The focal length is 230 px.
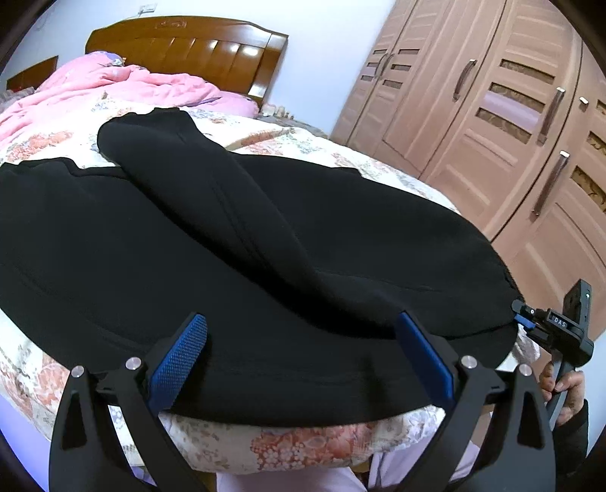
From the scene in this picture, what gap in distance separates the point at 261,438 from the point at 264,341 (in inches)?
2.38

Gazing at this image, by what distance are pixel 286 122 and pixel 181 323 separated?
5.545 feet

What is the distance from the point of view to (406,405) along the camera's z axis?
0.120 meters

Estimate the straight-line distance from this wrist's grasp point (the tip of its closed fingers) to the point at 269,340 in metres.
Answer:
0.028

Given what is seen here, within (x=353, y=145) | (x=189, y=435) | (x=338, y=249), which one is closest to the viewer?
(x=189, y=435)

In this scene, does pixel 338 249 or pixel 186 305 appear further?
pixel 338 249

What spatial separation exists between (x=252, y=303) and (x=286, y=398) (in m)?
0.065

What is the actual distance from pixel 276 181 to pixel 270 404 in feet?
0.649

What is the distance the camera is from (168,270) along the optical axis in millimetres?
141

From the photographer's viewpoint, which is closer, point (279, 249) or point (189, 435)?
point (189, 435)

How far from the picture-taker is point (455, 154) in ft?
2.063

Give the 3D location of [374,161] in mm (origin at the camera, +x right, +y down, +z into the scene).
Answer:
(191, -235, 573)

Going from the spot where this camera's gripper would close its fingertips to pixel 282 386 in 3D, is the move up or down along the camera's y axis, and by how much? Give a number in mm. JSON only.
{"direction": "down", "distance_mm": 40}

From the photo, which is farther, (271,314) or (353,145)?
(353,145)

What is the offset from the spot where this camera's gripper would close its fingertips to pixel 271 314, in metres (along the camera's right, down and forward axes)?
(-0.020, 0.007, 0.016)

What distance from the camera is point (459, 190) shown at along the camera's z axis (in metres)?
0.606

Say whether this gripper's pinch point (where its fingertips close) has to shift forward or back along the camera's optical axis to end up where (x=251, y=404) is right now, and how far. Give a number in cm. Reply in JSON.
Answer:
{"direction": "back", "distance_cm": 3.0}

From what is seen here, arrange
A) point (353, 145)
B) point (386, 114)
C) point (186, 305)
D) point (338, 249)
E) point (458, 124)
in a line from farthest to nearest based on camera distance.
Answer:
point (353, 145), point (386, 114), point (458, 124), point (338, 249), point (186, 305)

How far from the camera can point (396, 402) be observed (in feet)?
0.394

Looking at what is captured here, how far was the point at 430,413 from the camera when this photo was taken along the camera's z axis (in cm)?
12.5

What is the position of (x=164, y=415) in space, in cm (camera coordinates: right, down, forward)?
(-7.4, 9.0, 8.7)

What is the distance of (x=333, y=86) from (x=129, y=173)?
1849mm

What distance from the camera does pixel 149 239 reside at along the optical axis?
0.495ft

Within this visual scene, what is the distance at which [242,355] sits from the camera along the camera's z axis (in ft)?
0.397

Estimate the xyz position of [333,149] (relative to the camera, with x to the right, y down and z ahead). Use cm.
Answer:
(7.2, -23.4, 50.9)

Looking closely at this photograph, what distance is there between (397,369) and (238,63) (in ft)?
5.914

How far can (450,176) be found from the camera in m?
0.648
